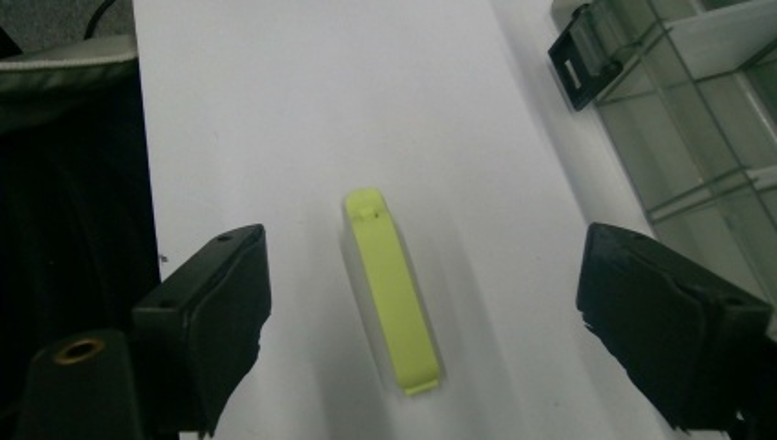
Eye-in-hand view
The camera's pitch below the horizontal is 74 degrees.
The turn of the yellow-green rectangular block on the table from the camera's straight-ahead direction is 21 degrees.
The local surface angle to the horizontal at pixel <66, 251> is 59 degrees.
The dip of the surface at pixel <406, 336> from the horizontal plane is 2 degrees.
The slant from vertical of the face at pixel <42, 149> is 42 degrees.
